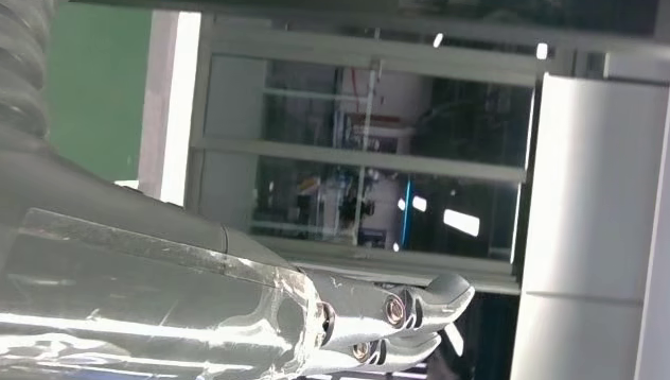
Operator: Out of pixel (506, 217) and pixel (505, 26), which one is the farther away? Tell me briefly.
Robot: That would be pixel (506, 217).
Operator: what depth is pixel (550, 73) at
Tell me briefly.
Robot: 9.0 feet or so.
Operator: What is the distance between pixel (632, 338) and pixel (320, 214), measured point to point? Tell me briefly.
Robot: Around 6.8 feet.
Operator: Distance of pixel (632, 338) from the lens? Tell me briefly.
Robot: I'd estimate 8.8 feet.
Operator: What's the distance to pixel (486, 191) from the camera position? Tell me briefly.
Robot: Close to 9.4 feet.
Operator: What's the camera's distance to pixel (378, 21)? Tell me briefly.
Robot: 1.4 feet from the camera.
